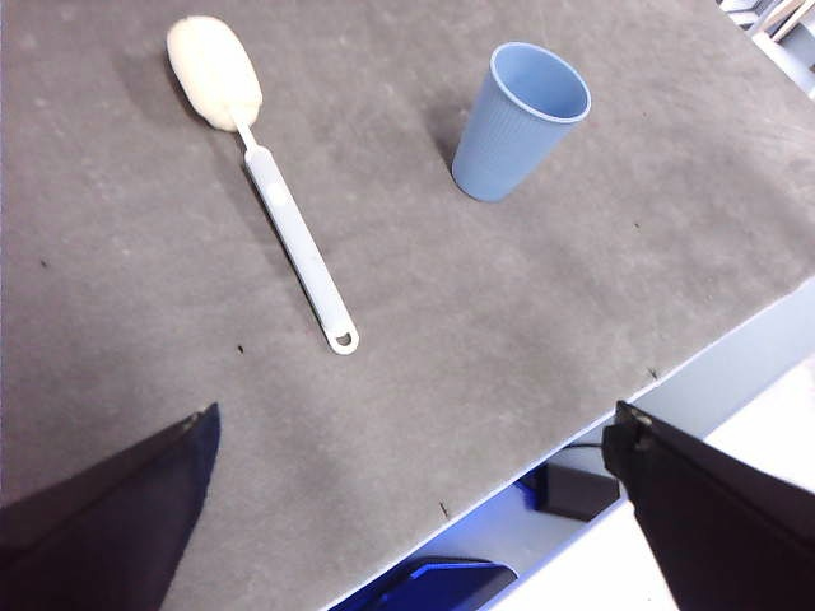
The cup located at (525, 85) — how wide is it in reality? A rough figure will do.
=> 7 cm
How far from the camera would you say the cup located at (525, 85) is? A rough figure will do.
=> 47 cm
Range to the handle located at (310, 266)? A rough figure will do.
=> 39 cm
